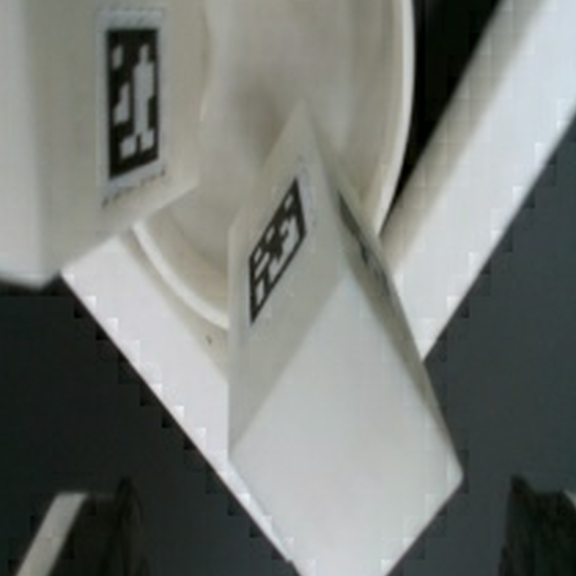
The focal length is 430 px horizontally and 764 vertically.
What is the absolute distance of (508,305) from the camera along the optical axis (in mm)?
177

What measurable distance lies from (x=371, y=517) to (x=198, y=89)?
0.090 meters

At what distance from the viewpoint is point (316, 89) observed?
0.160 metres

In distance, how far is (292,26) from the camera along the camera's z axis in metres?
0.156

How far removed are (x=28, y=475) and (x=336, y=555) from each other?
0.579ft

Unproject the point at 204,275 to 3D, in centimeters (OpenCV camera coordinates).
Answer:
(-3.1, -0.3, 16.0)

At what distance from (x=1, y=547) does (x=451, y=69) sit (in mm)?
242

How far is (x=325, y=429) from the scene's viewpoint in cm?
8.8

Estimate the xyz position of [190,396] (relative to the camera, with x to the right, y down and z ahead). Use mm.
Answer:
(-36, 22, 159)

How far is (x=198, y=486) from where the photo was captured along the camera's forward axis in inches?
8.00

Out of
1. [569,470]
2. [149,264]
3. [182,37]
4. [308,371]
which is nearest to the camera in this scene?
[308,371]

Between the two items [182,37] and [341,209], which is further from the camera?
[182,37]

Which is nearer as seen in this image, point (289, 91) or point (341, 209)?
point (341, 209)

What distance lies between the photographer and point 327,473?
0.090 meters

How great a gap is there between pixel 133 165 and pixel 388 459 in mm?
71

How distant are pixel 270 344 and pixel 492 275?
11.7 centimetres

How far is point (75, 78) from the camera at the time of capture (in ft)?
0.282

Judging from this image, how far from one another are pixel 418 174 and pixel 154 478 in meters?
0.140

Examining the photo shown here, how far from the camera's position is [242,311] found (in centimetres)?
11.5

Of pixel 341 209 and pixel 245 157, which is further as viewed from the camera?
pixel 245 157

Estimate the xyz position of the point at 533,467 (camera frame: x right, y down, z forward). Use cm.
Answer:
(10.9, 4.5, 19.1)

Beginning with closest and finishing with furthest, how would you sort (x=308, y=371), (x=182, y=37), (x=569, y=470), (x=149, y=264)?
(x=308, y=371)
(x=182, y=37)
(x=149, y=264)
(x=569, y=470)

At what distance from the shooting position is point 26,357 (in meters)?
0.196
